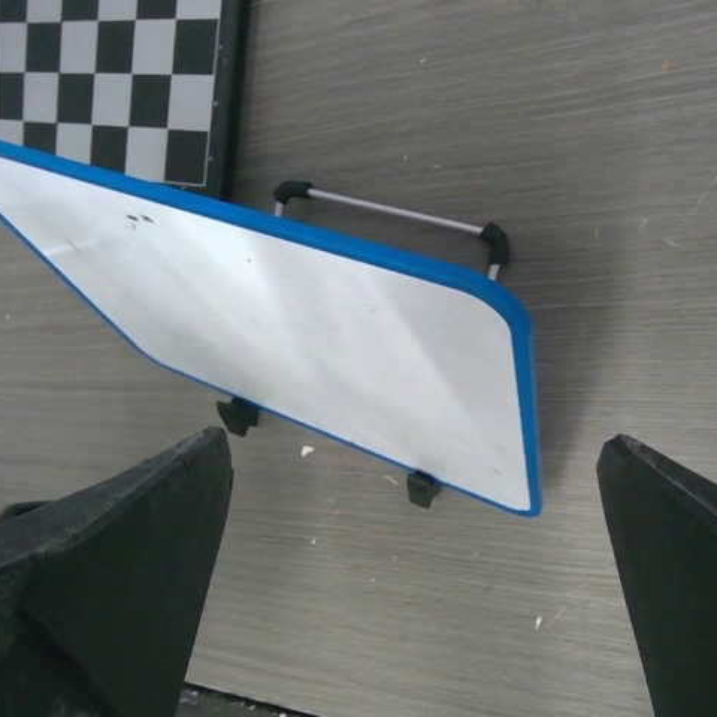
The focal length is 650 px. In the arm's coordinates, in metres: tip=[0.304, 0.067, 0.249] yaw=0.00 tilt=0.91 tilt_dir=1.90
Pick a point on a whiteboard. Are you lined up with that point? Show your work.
Whiteboard: at (357, 335)
Spot straight below the gripper: (517, 407)
Offset right in the image ≈ -0.060 m
Offset up in the image ≈ 0.026 m
Image right, in the arm's axes = (cos(yaw), sin(yaw)) = (cos(0.00), sin(0.00)) = (1.000, 0.000)
Image up, in the arm's axes = (-sin(yaw), cos(yaw)) = (0.000, 1.000)
Move = offset right · image right + offset up · image up = -0.060 · (1.000, 0.000) + 0.026 · (0.000, 1.000) = (-0.060, 0.026) m
Goal = tip + move = (0.304, 0.067) + (-0.060, 0.026) = (0.244, 0.093) m
Length of the move = √((-0.060)² + 0.026²) = 0.065 m
Lined up (within 0.02 m)? 0.065 ≥ 0.02, so no
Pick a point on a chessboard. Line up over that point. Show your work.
Chessboard: at (97, 81)
Spot straight below the gripper: (517, 407)
Offset right in the image ≈ -0.334 m
Offset up in the image ≈ 0.210 m
Image right, in the arm's axes = (cos(yaw), sin(yaw)) = (cos(0.00), sin(0.00)) = (1.000, 0.000)
Image up, in the arm's axes = (-sin(yaw), cos(yaw)) = (0.000, 1.000)
Move = offset right · image right + offset up · image up = -0.334 · (1.000, 0.000) + 0.210 · (0.000, 1.000) = (-0.334, 0.210) m
Goal = tip + move = (0.304, 0.067) + (-0.334, 0.210) = (-0.030, 0.277) m
Length of the move = √((-0.334)² + 0.210²) = 0.395 m
Lined up to begin with (within 0.02 m)? 0.395 ≥ 0.02, so no
